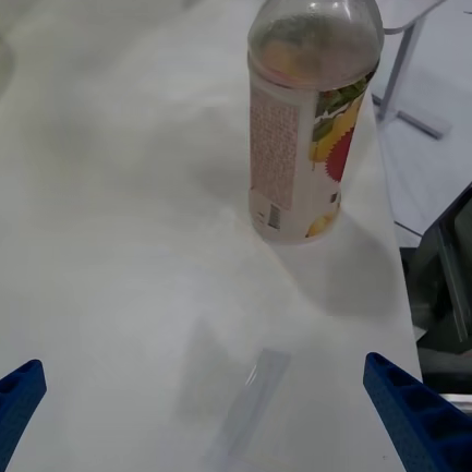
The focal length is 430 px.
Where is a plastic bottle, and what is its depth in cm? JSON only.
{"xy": [309, 105], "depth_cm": 21.1}
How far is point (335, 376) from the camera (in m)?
0.269
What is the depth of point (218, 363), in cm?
28.1
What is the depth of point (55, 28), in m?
0.511
